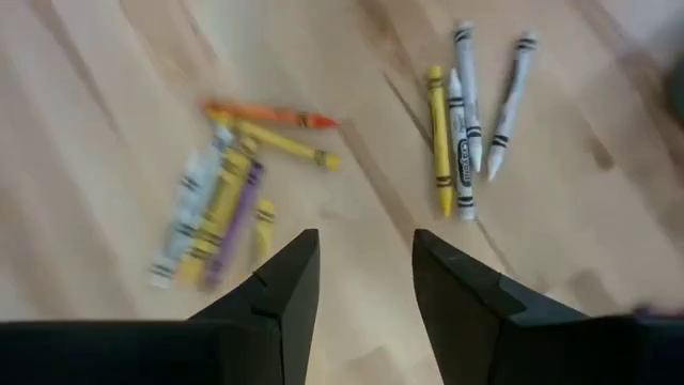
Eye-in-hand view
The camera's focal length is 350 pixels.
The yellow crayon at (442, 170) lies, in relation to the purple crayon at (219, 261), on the right side of it in the image.
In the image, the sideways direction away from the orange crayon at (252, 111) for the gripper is right.
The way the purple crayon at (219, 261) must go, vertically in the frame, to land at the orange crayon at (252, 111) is up.
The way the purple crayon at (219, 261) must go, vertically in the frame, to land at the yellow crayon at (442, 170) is up.
